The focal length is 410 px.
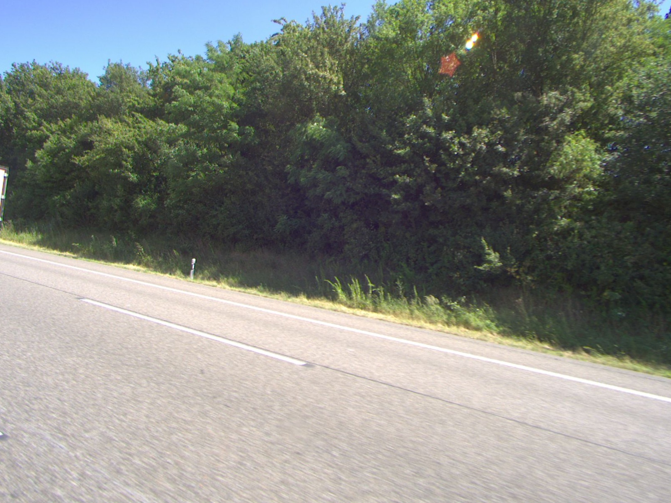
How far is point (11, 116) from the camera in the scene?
125ft

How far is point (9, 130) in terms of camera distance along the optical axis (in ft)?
126

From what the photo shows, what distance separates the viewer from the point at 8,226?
17768 millimetres

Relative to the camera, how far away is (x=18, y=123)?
38.3m

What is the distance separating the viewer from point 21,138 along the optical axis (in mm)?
40086

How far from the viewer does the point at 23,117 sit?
39.2 m

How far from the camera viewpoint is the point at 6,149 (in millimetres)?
38019

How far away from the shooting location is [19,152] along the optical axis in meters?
40.1

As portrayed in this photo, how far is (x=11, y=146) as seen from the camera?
1747 inches
